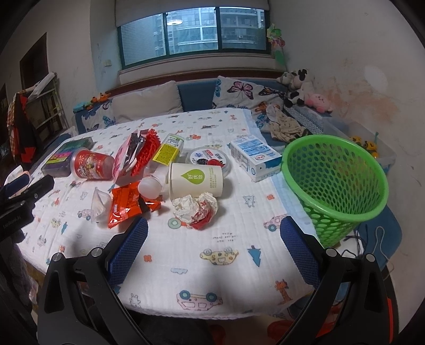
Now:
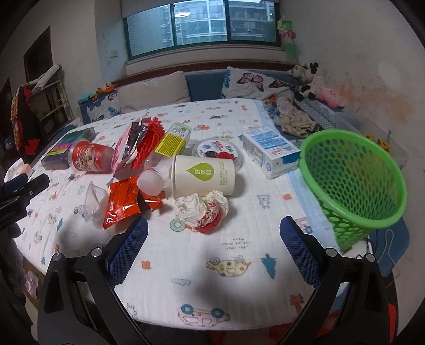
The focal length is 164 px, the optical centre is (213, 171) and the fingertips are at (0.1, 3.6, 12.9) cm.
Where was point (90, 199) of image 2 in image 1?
[96, 202]
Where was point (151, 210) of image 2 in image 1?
[151, 211]
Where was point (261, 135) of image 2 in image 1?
[247, 143]
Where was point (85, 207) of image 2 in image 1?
[88, 211]
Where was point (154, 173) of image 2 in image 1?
[153, 179]
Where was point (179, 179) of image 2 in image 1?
[175, 183]
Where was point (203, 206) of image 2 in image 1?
[196, 205]
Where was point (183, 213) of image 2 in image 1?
[179, 211]
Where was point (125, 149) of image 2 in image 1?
[125, 157]
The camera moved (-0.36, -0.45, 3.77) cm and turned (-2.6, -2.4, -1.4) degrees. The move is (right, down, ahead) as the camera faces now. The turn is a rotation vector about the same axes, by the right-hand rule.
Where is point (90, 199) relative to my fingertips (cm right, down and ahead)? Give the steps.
In image 1: (96, 202)
Lens distortion: too large to triangulate
Depth by eye ≈ 19.5 cm
Right of the camera ≈ -18.6 cm
Down from the camera ≈ 4.2 cm
Offset = (right, down, depth) − fingertips = (-18.6, 4.2, 19.5) − (0.1, 3.6, 12.9) = (-18.7, 0.6, 6.6) cm
If I closed now, would that point be between the fingertips? no
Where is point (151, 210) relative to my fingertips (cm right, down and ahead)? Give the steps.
In image 1: (151, 211)
Lens distortion: small
Without the rotation = (151, 211) rotated by (2.6, 2.4, 1.4) degrees = (158, 201)
Shift in y = 201 − 210 = -9 px, too small to triangulate
Depth by eye ≈ 22.1 cm
Right of the camera ≈ -9.0 cm
Down from the camera ≈ 5.6 cm
Offset = (right, down, depth) − fingertips = (-9.0, 5.6, 22.1) − (0.1, 3.6, 12.9) = (-9.1, 2.0, 9.2) cm
If I closed now, would that point be between the fingertips? no
